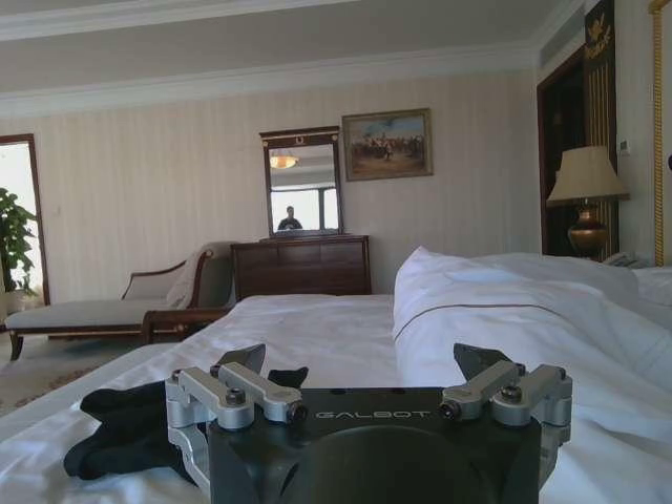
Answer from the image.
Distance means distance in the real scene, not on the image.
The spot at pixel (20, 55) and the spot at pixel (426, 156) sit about 341 centimetres from each other.
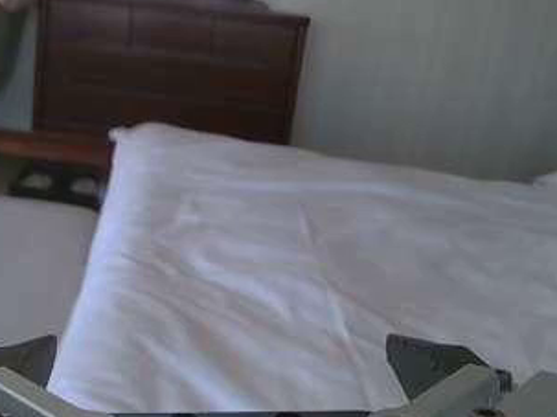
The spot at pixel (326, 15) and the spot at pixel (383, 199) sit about 232 centimetres from each other.
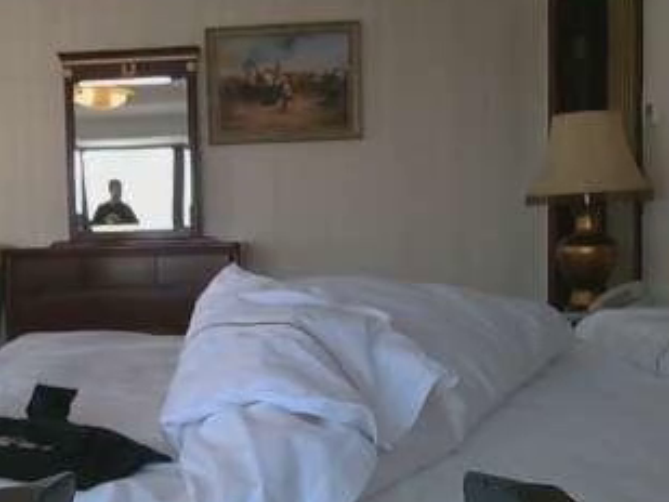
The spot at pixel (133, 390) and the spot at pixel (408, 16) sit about 327 centimetres from each other.
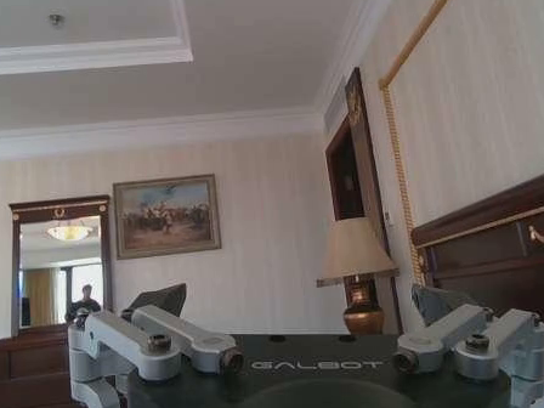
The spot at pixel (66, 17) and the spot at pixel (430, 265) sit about 229 centimetres from each other.
